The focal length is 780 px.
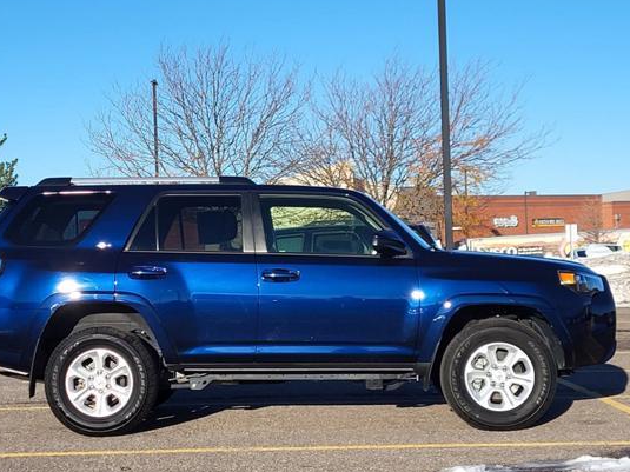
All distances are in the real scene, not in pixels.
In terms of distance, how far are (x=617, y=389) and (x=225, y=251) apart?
419cm

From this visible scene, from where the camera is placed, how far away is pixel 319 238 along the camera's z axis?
612 cm

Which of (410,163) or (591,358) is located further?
(410,163)

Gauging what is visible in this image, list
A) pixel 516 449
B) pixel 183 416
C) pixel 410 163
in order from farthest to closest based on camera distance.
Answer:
pixel 410 163 > pixel 183 416 > pixel 516 449

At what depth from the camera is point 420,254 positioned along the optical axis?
604cm

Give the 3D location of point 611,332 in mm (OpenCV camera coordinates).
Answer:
(2345, 764, 6229)

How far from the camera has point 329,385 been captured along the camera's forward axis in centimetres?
794

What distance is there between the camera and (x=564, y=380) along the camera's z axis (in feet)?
26.9

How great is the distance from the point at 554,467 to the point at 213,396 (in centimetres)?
358

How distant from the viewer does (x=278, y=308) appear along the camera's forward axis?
19.1 ft

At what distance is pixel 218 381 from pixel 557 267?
279 centimetres

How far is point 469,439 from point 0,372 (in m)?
3.59

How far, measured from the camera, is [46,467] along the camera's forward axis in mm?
5016

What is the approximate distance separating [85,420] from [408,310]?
8.40 feet

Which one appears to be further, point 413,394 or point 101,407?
point 413,394

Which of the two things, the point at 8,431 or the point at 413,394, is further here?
the point at 413,394

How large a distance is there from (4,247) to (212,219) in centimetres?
162

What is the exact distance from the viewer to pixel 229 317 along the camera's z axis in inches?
229

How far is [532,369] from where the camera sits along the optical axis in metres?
5.95

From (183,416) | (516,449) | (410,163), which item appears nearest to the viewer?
(516,449)

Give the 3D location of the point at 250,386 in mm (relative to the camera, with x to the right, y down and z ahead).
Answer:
(-673, 1567, 8062)

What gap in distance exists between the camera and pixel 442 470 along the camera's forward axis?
4.90 m

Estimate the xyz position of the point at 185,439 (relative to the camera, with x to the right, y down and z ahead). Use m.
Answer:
(-0.96, 1.52, 5.76)
